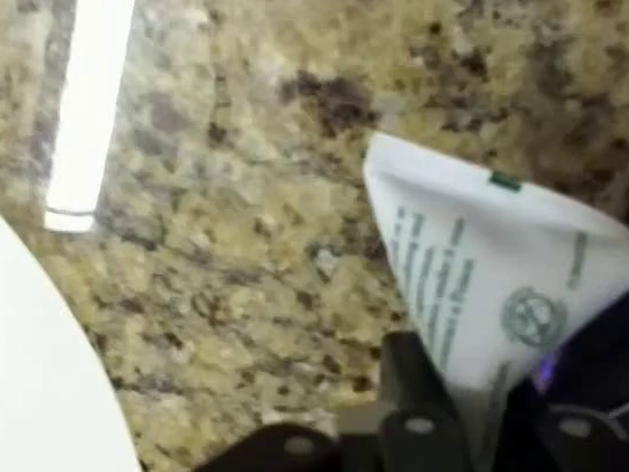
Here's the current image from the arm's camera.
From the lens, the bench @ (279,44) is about 237 millimetres away.
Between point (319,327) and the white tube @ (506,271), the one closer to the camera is the white tube @ (506,271).
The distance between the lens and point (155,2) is 237 millimetres.
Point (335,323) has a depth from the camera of 260 millimetres.
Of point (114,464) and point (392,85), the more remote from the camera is point (114,464).
